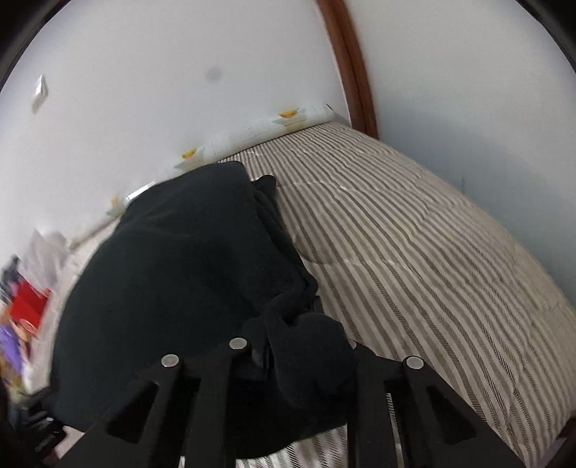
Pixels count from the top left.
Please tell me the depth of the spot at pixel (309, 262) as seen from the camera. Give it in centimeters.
20.6

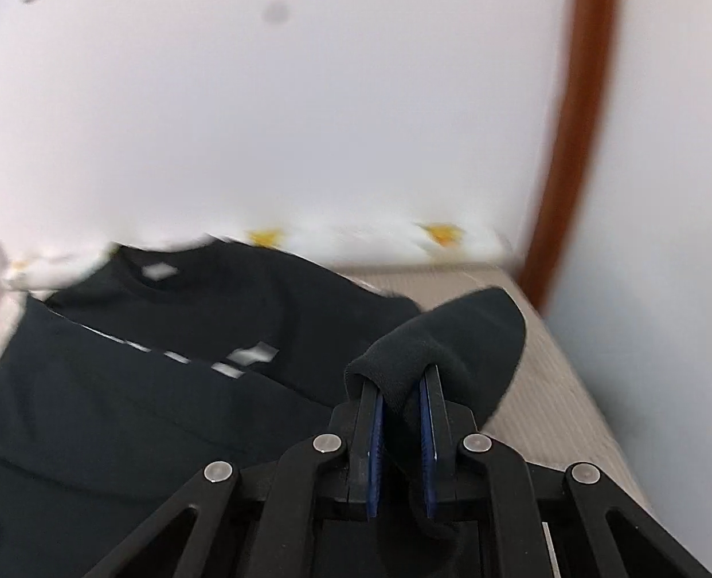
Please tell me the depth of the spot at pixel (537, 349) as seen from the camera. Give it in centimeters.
36.6

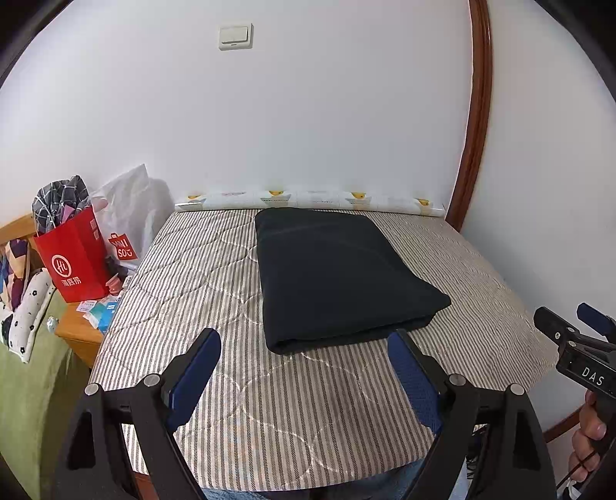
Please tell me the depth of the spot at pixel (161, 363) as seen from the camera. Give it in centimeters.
26.8

